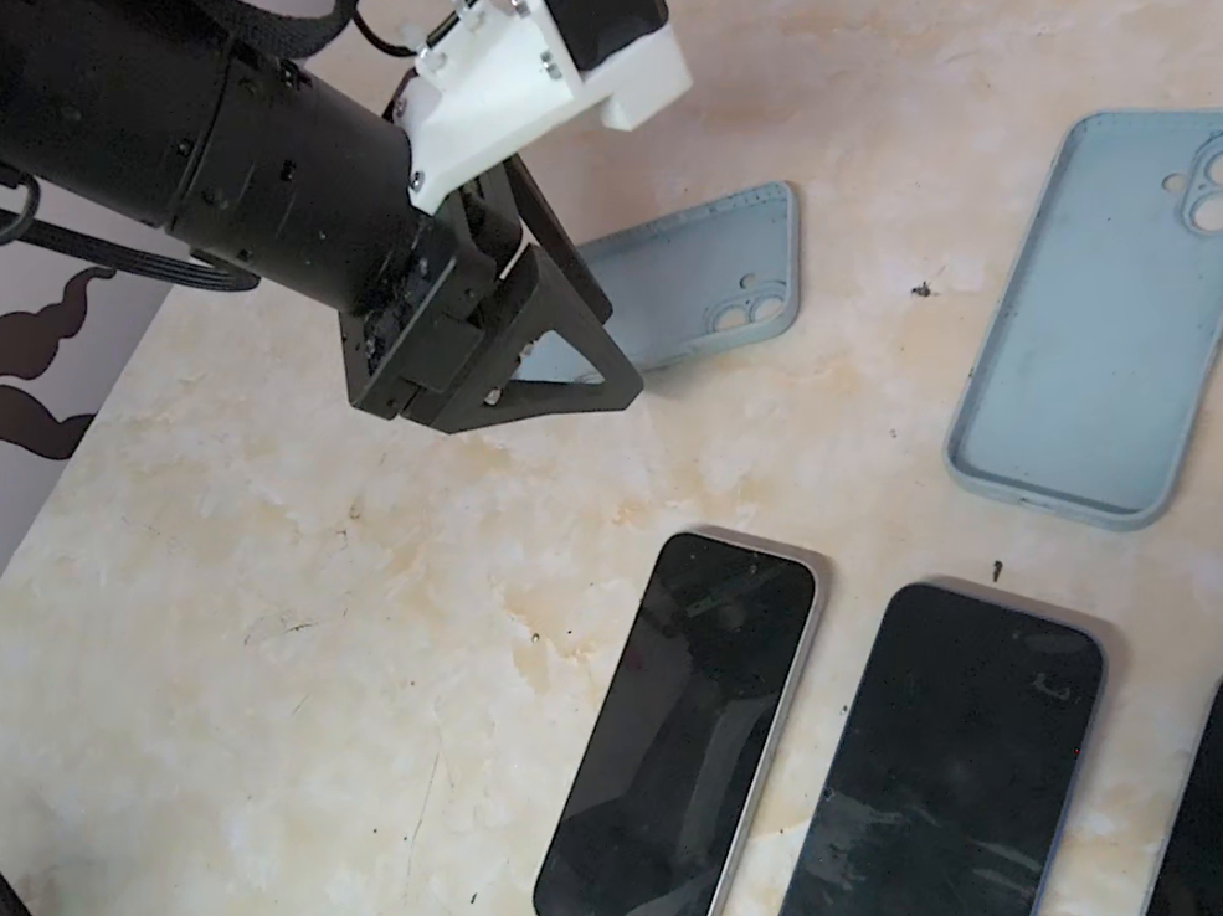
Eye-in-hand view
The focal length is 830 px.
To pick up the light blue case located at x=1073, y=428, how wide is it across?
~7.5 centimetres

